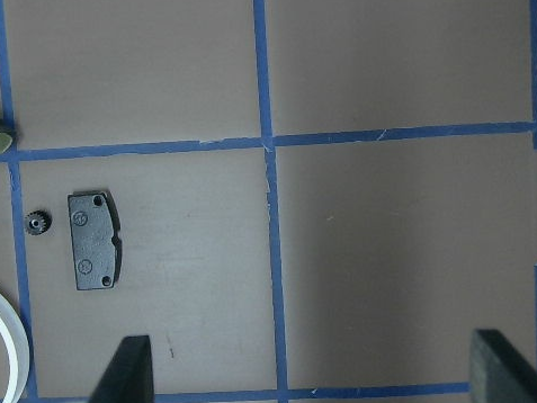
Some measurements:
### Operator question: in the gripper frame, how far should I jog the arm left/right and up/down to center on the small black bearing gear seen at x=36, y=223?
Move 22.9 centimetres to the left and 4.1 centimetres down.

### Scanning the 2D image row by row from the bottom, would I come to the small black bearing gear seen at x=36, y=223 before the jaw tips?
No.

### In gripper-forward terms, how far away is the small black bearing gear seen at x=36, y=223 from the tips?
Roughly 32.1 centimetres ahead of the tips.

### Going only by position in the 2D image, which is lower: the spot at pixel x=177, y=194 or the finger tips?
The finger tips are lower in the 2D image.

